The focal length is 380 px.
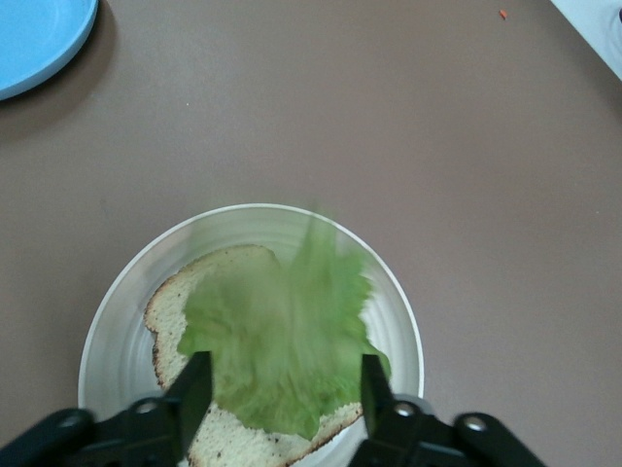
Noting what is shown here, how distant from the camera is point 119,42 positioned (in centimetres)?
30.5

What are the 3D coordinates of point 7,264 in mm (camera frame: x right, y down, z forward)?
(-199, 19, 242)

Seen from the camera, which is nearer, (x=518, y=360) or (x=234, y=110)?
(x=518, y=360)

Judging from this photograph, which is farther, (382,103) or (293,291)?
(382,103)

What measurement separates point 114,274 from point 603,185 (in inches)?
15.35

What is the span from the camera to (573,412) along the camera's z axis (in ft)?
0.836

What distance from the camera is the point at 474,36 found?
0.352 meters

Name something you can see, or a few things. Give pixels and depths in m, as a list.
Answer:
- blurred lettuce [282, 331]: 0.190 m
- plate [106, 331]: 0.218 m
- bread [167, 309]: 0.229 m

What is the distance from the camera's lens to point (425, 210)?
28.9 cm

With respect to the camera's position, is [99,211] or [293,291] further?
[99,211]

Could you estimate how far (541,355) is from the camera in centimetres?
26.5

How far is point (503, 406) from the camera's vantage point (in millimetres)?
251

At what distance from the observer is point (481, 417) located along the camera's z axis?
0.104 metres

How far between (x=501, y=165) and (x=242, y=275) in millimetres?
231

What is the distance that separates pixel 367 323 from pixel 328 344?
0.218ft

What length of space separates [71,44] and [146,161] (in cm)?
10.2

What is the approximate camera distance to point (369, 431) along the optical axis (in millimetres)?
116

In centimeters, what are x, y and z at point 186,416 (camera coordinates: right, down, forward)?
(-4.2, 6.0, 12.3)
